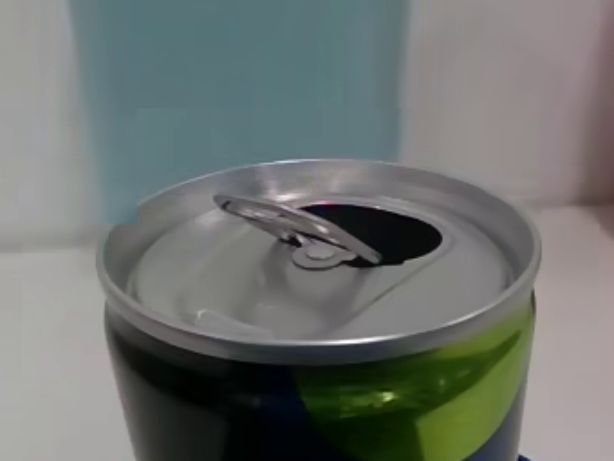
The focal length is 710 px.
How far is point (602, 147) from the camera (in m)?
0.494
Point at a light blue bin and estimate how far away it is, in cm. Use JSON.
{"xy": [190, 26], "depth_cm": 26.0}
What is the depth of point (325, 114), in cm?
28.7
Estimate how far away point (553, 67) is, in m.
0.462
